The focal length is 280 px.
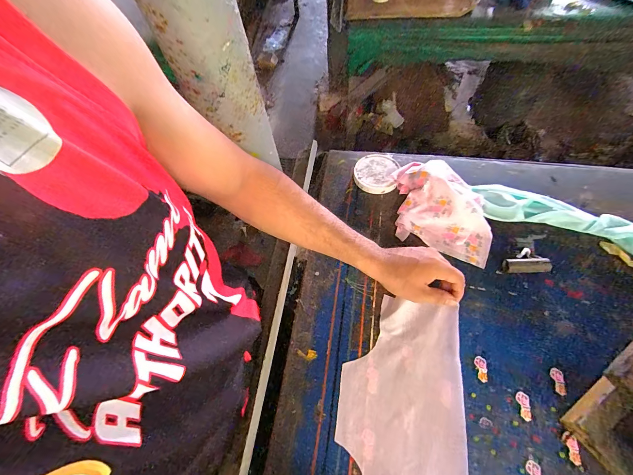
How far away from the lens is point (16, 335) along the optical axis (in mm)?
141

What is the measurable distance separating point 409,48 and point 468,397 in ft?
3.69

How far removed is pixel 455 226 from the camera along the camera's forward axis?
0.50m

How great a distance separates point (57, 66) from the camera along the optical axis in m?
0.16

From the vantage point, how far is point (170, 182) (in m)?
0.26

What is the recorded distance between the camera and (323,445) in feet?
1.25

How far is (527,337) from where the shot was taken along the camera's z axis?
1.413 feet

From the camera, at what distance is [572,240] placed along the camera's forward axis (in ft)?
1.63

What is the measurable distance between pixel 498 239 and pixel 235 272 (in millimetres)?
461

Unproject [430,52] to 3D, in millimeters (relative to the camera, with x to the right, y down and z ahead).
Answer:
(414, -673, 1033)

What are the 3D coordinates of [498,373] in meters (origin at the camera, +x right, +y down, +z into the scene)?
(0.263, 0.196, 0.409)

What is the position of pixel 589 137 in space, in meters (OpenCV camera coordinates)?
(1.549, -0.568, 1.608)

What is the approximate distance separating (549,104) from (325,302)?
73.39 inches

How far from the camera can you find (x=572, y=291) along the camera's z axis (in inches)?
18.24

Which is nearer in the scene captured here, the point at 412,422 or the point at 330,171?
the point at 412,422

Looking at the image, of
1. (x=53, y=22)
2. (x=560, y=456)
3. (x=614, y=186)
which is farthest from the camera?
(x=614, y=186)

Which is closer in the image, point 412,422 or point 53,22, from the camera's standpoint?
point 53,22

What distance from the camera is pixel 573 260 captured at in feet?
1.58

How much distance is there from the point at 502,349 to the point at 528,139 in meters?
1.91

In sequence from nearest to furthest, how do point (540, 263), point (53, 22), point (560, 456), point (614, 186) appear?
point (53, 22), point (560, 456), point (540, 263), point (614, 186)

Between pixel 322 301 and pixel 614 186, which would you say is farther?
pixel 614 186

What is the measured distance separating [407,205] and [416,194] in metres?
0.02

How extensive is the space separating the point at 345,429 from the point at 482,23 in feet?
3.93
